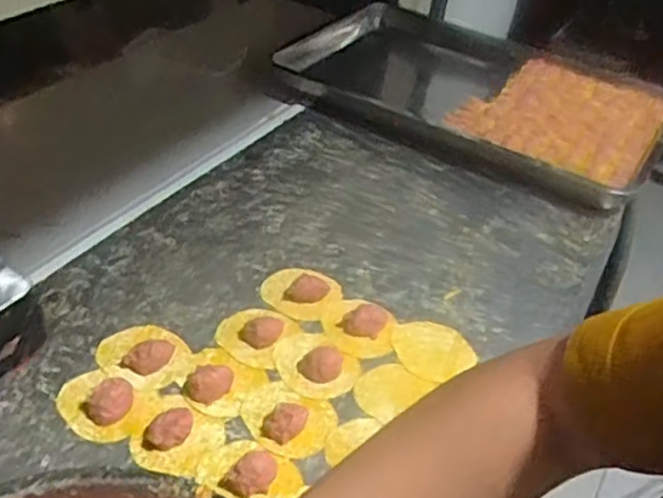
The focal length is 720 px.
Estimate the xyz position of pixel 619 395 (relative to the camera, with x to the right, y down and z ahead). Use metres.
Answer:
(0.123, 0.062, 0.311)

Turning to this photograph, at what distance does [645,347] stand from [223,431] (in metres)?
0.405

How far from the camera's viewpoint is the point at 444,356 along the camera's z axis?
71.8cm

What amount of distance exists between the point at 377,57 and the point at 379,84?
0.203ft

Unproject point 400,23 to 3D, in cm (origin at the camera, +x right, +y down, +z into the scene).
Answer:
(12.3, -40.2, 129.0)

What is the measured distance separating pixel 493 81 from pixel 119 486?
1.099 meters

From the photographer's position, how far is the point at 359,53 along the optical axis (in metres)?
1.327

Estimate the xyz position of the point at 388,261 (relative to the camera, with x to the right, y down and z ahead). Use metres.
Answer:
(0.065, 0.014, 0.829)

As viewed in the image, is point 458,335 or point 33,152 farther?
point 33,152

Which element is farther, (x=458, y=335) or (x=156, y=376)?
(x=458, y=335)

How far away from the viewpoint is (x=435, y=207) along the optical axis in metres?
0.913

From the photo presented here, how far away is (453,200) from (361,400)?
0.352 m

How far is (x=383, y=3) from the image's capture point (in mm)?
1291

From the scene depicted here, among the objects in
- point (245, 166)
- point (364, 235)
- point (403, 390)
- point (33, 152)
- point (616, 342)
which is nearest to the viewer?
point (616, 342)

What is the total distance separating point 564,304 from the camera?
2.624 ft

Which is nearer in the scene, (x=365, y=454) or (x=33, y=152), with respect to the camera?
(x=365, y=454)

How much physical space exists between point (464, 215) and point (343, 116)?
0.261m

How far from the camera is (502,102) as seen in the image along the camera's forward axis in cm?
108.4

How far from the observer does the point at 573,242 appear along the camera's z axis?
88.7 centimetres

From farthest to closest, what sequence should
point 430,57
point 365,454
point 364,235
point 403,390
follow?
point 430,57 > point 364,235 > point 403,390 > point 365,454

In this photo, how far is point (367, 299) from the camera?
0.773 metres

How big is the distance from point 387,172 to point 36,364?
1.708ft

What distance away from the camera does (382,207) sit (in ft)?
2.965
